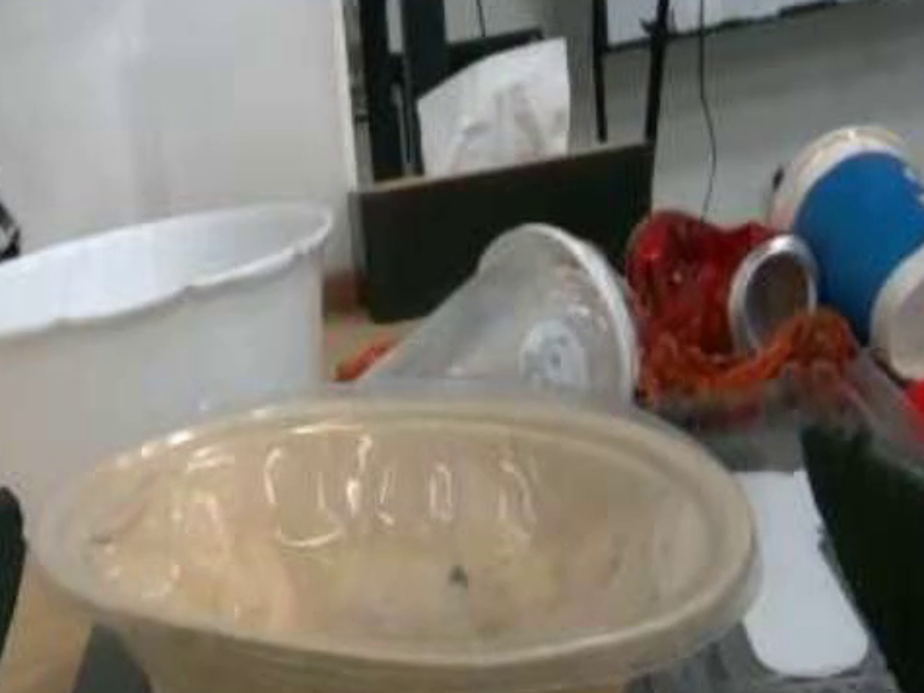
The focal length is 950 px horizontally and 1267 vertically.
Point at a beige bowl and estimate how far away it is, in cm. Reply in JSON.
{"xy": [389, 604], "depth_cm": 30.5}
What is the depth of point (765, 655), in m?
0.293
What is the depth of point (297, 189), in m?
0.761
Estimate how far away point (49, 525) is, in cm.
28.3
